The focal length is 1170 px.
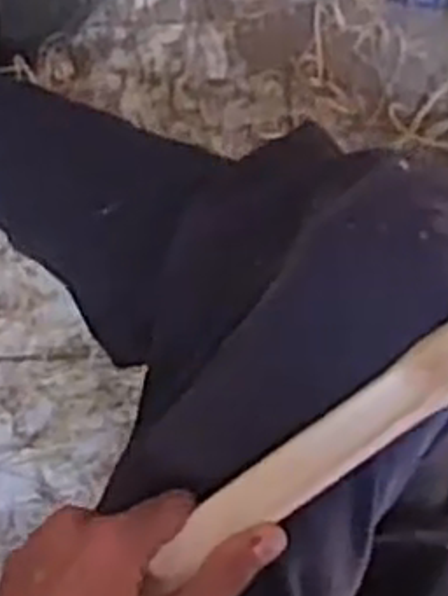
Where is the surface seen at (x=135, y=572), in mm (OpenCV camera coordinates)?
(-38, 118, 491)

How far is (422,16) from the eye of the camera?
112.1 cm

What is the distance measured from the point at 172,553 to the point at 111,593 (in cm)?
4.7

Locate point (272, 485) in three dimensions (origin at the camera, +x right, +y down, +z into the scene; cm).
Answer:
(2.2, 8.5, 52.9)

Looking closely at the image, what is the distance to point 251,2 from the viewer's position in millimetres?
1126

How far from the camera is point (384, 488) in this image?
1.771ft

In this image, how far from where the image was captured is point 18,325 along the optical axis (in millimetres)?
1047

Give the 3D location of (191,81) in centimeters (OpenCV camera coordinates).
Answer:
(-3.1, -20.0, 111.1)

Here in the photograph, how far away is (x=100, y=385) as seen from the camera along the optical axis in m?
1.038

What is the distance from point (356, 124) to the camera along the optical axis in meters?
1.104

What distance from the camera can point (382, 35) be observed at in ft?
3.642

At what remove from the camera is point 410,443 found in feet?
1.759

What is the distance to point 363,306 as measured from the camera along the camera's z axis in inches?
22.62

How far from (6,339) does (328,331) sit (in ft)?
1.719
